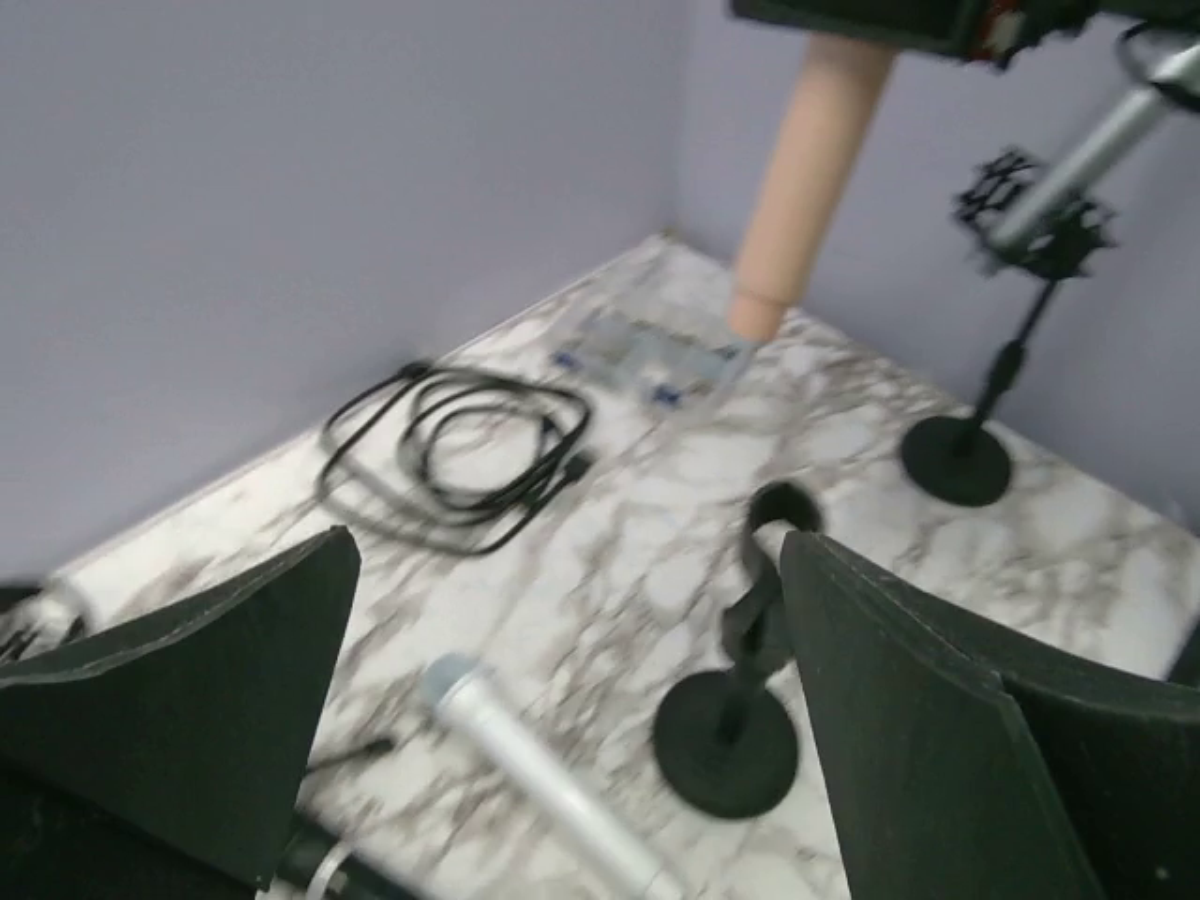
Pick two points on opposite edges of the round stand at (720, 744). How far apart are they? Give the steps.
Actual size ≈ 10.7 cm
Edges: (657, 716), (794, 777)
Size in the image = √((794 - 657)² + (777 - 716)²) = 150 px
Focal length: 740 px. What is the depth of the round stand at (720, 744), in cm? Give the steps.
Distance from the camera = focal length × actual size / size in the image = 740 × 10.7 / 150 = 52.8 cm
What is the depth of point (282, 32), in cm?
53.3
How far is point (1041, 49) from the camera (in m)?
0.61
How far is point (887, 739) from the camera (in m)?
0.10
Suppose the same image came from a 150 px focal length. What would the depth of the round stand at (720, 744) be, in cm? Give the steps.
Distance from the camera = focal length × actual size / size in the image = 150 × 10.7 / 150 = 10.7 cm
